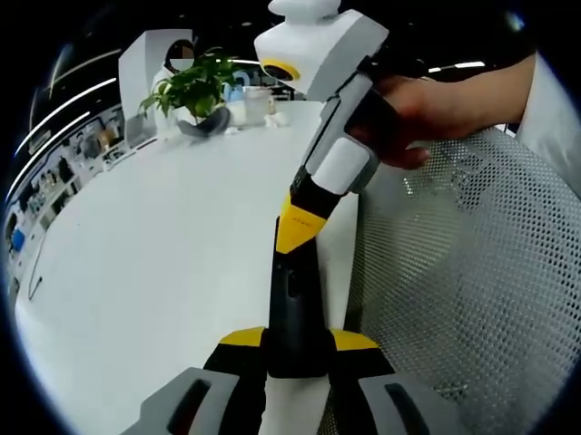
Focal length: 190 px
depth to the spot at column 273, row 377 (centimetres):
9.6
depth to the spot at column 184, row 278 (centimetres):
15.3
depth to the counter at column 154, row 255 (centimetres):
17.1
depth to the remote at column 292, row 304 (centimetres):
12.9
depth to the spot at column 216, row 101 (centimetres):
47.8
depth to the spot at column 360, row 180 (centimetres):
11.3
